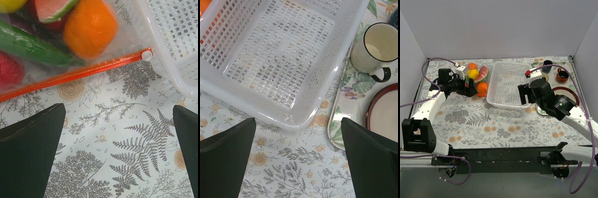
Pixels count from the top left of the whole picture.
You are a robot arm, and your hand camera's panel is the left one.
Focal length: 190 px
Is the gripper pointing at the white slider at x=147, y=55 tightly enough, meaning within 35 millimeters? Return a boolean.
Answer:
False
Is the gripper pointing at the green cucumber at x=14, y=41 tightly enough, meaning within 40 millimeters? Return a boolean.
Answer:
False
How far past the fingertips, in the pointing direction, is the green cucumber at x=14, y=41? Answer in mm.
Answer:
Close to 72 millimeters.
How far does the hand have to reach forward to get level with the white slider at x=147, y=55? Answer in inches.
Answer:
Approx. 5 inches.
